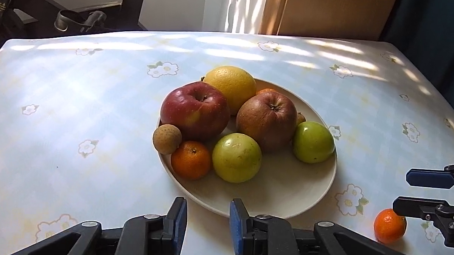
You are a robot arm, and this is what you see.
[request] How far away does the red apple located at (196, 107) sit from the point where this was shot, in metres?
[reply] 0.263 metres
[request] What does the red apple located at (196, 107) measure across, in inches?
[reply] 2.5 inches
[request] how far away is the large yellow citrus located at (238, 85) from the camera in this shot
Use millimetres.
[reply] 305 millimetres
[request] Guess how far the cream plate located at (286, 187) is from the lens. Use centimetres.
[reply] 28.4 centimetres
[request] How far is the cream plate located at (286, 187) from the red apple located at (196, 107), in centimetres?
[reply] 12.4 centimetres
